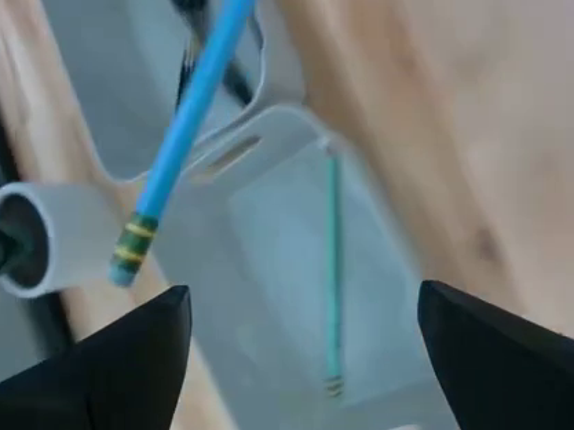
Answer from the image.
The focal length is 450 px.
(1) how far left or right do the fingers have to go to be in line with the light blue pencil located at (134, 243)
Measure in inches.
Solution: left by 1.7 inches
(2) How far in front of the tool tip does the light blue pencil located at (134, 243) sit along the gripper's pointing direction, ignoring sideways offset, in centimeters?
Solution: around 0.7 centimeters
